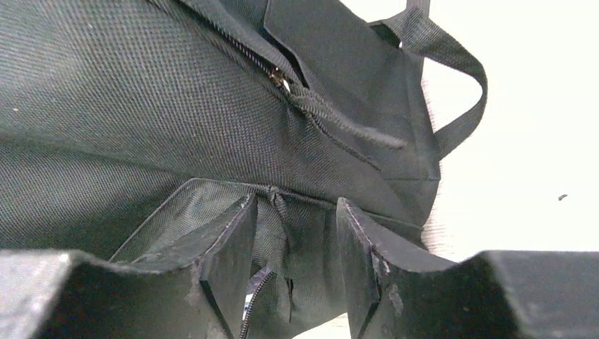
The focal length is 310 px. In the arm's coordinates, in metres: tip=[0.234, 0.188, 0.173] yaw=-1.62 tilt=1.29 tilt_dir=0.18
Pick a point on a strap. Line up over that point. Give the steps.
Strap: pixel (419, 30)
Spot straight below the gripper: (412, 236)
Gap right in the image ≈ 0.047 m
Gap up in the image ≈ 0.153 m
Image right, in the arm's axes = (cos(yaw), sin(yaw)) = (cos(-1.62), sin(-1.62)) = (-0.049, -0.999)
Image up, in the arm's axes = (-sin(yaw), cos(yaw)) = (0.999, -0.049)
Move = gap right · image right + gap up · image up = 0.047 · (-0.049, -0.999) + 0.153 · (0.999, -0.049) = (0.151, -0.054) m
New position = tip + move = (0.234, 0.188) + (0.151, -0.054) = (0.385, 0.134) m
Distance to move = √(0.151² + (-0.054)²) = 0.160 m
Lined up already (within 0.02 m)? 0.160 ≥ 0.02, so no
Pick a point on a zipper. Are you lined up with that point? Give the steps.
Zipper: pixel (271, 275)
Spot straight below the gripper: (412, 236)
Gap right in the image ≈ -0.044 m
Gap up in the image ≈ -0.033 m
Image right, in the arm's axes = (cos(yaw), sin(yaw)) = (cos(-1.62), sin(-1.62)) = (-0.049, -0.999)
Image up, in the arm's axes = (-sin(yaw), cos(yaw)) = (0.999, -0.049)
Move = gap right · image right + gap up · image up = -0.044 · (-0.049, -0.999) + (-0.033) · (0.999, -0.049) = (-0.031, 0.046) m
New position = tip + move = (0.234, 0.188) + (-0.031, 0.046) = (0.203, 0.234) m
Distance to move = √((-0.031)² + 0.046²) = 0.055 m
Lined up (within 0.02 m)? 0.055 ≥ 0.02, so no
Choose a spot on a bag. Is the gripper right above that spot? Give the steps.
Bag: pixel (186, 105)
Spot straight below the gripper: (412, 236)
Gap right in the image ≈ 0.002 m
Gap up in the image ≈ 0.024 m
Image right, in the arm's axes = (cos(yaw), sin(yaw)) = (cos(-1.62), sin(-1.62)) = (-0.049, -0.999)
Image up, in the arm's axes = (-sin(yaw), cos(yaw)) = (0.999, -0.049)
Move = gap right · image right + gap up · image up = 0.002 · (-0.049, -0.999) + 0.024 · (0.999, -0.049) = (0.024, -0.003) m
New position = tip + move = (0.234, 0.188) + (0.024, -0.003) = (0.258, 0.185) m
Distance to move = √(0.024² + (-0.003)²) = 0.024 m
Lined up (within 0.02 m)? 0.024 ≥ 0.02, so no
